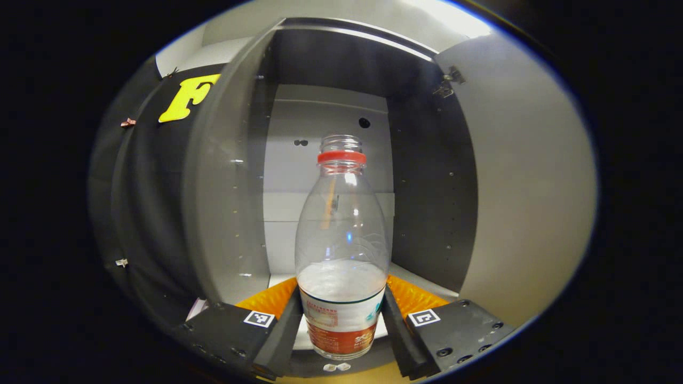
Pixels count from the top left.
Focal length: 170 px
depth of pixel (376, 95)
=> Around 19 inches.
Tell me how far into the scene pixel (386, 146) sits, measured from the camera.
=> Roughly 19 inches from the viewpoint.
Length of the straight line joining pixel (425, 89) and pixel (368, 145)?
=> ~10 inches
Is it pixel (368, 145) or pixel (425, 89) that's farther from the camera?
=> Pixel (368, 145) is further.
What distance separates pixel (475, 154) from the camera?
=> It's 8 inches away.
